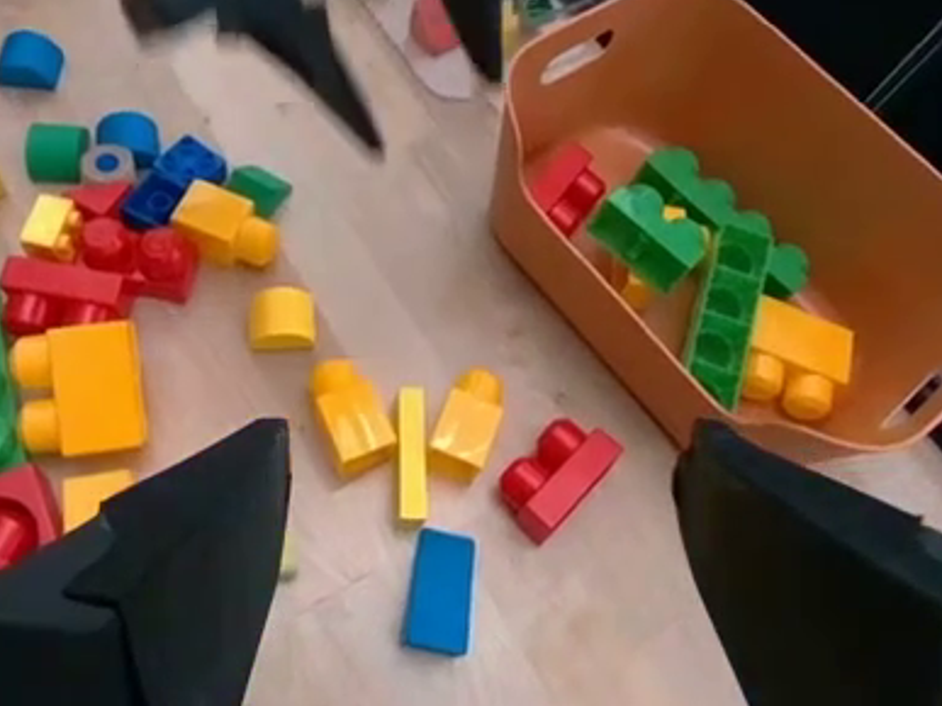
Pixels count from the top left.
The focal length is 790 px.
Looking from the blue block @ x=436, y=631 in the image, is the large yellow block @ x=79, y=359 up or down?
=> up
To bring the large yellow block @ x=79, y=359 to the blue block @ x=436, y=631, should the robot move it toward the left or the right side of the image?
=> right
